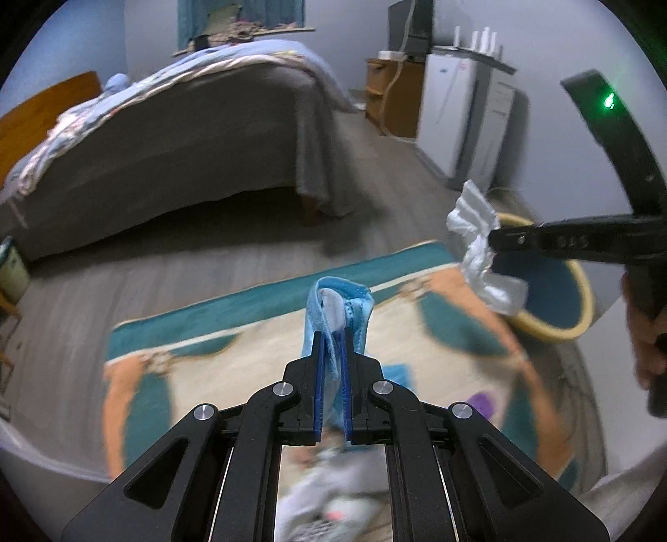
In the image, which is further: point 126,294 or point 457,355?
point 126,294

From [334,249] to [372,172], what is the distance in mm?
507

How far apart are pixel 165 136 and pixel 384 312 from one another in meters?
0.675

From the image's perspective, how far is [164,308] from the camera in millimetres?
560

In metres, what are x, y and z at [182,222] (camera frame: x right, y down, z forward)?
(-0.541, -0.192, 0.792)

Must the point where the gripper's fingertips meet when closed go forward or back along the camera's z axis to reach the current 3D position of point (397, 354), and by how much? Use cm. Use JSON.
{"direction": "forward", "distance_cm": 13.0}

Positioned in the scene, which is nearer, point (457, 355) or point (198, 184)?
point (457, 355)

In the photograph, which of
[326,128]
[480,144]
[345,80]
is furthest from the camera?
[345,80]

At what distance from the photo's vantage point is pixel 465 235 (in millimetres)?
203

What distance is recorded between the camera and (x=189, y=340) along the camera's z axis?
257 millimetres

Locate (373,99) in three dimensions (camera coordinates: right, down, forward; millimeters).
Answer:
(253, -1141, 1368)

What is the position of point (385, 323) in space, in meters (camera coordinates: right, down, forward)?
(0.058, 0.054, 0.283)

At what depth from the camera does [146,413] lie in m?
0.197

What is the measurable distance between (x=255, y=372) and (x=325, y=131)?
0.552 metres

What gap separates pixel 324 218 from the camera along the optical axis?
0.795 meters

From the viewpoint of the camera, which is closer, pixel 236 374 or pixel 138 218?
pixel 236 374

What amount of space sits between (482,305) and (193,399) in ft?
1.177

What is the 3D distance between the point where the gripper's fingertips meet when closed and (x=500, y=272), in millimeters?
158

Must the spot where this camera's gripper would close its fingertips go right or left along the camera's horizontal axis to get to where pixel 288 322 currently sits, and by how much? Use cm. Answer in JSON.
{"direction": "left", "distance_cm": 5.1}

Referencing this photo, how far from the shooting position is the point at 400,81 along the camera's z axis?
1.102 metres

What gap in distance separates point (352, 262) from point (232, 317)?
436 mm

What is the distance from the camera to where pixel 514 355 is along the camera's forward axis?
0.240m

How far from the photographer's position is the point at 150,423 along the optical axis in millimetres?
191

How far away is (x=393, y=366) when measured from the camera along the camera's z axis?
0.803 feet

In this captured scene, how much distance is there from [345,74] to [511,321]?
10.361 ft

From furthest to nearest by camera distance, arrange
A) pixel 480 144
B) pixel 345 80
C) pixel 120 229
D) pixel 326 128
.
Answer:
1. pixel 345 80
2. pixel 480 144
3. pixel 120 229
4. pixel 326 128

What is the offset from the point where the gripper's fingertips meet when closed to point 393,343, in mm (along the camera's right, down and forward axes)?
(64, 39, 137)
